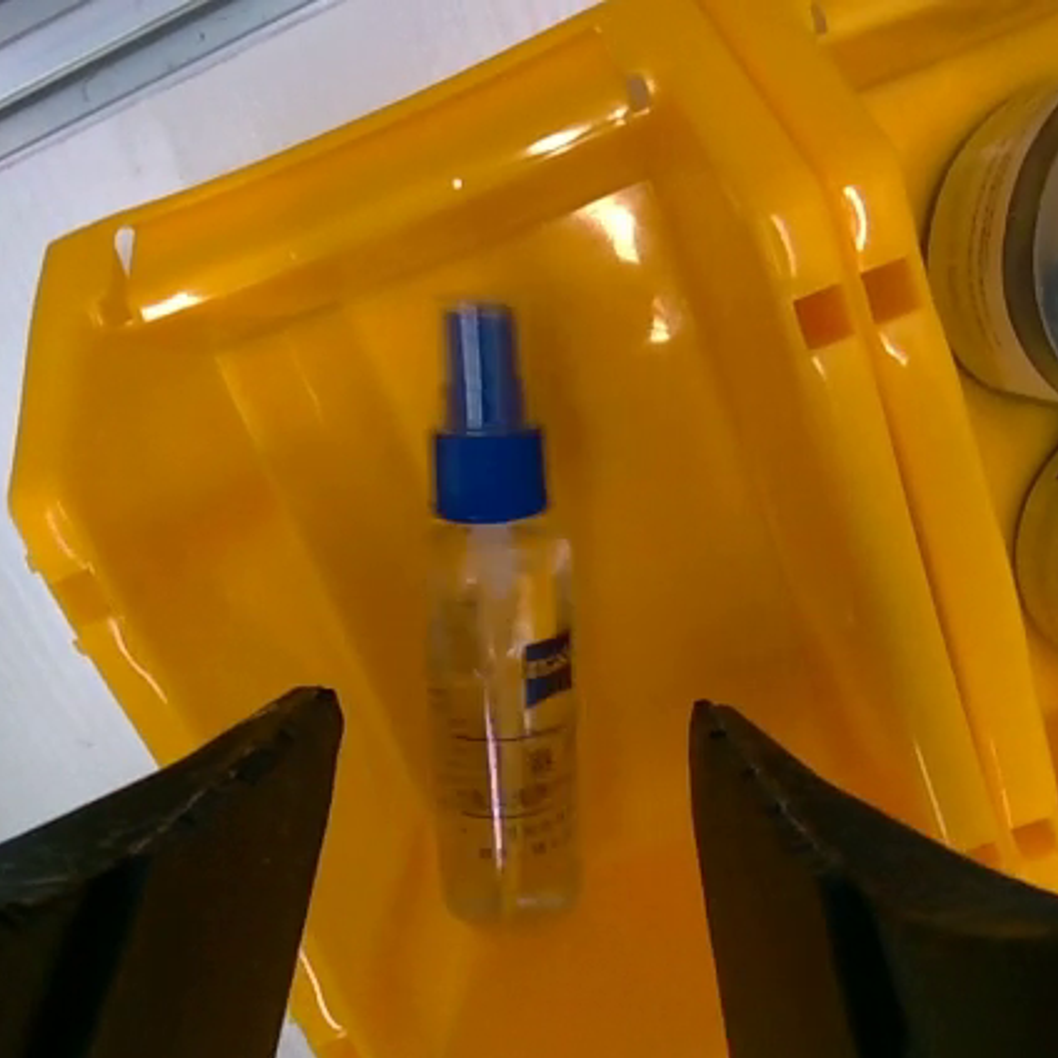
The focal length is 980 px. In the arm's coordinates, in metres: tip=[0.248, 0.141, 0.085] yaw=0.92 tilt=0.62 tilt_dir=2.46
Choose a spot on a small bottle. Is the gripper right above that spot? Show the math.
Small bottle: at (500, 560)
Where the gripper would land: (511, 640)
Offset right in the picture ≈ -0.003 m
Offset up in the picture ≈ 0.015 m
Picture right, in the arm's axes = (cos(yaw), sin(yaw)) = (cos(0.92), sin(0.92)) = (0.606, 0.796)
Picture up, in the arm's axes = (-sin(yaw), cos(yaw)) = (-0.796, 0.606)
Move = offset right · picture right + offset up · picture up = -0.003 · (0.606, 0.796) + 0.015 · (-0.796, 0.606) = (-0.014, 0.007) m
Goal = tip + move = (0.248, 0.141) + (-0.014, 0.007) = (0.234, 0.148) m
Length of the move = √((-0.014)² + 0.007²) = 0.016 m
Lined up (within 0.02 m)? 0.016 < 0.02, so yes
